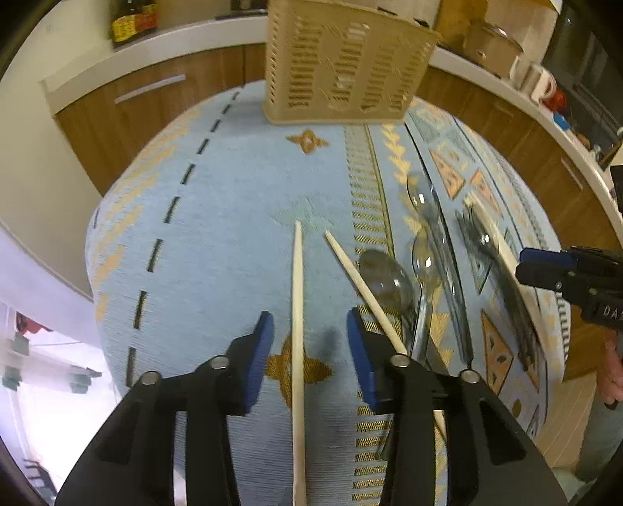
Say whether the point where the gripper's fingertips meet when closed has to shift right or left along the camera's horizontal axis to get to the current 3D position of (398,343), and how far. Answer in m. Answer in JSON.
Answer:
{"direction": "right", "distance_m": 0.055}

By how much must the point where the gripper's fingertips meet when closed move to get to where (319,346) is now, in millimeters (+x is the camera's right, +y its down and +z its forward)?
(5, 18, 5)

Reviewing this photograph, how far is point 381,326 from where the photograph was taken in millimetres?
144

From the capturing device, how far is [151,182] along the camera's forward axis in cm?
17.7

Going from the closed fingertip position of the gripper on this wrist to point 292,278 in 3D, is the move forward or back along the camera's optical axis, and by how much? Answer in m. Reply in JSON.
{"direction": "forward", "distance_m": 0.023}

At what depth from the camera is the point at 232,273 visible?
149 mm

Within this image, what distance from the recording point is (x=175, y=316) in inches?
5.15

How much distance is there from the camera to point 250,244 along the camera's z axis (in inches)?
6.32

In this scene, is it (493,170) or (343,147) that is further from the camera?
(493,170)

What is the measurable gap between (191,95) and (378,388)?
1.593 feet

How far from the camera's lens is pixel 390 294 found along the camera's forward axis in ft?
0.512

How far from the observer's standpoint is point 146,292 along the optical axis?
0.439 ft

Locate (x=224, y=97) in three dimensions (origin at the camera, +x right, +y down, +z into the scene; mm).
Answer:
(-118, -219, 257)

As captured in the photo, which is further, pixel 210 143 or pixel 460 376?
pixel 210 143

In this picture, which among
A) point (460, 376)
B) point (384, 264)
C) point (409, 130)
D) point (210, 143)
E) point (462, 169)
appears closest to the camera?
point (460, 376)

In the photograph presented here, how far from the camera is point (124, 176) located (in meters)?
0.179

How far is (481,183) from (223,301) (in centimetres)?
32.1

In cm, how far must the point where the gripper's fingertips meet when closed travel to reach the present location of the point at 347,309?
2.9

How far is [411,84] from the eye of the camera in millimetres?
217

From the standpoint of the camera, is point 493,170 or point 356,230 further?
point 493,170

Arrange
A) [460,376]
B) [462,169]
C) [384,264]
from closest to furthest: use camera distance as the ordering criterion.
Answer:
1. [460,376]
2. [384,264]
3. [462,169]

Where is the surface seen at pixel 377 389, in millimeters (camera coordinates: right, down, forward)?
(22, 44, 69)

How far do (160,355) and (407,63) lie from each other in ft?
1.152

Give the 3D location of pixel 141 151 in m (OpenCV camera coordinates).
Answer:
(-0.190, -0.119, 0.197)

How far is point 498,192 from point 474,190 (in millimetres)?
62

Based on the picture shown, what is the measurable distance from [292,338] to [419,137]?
28.7 centimetres

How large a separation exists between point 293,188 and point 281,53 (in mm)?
134
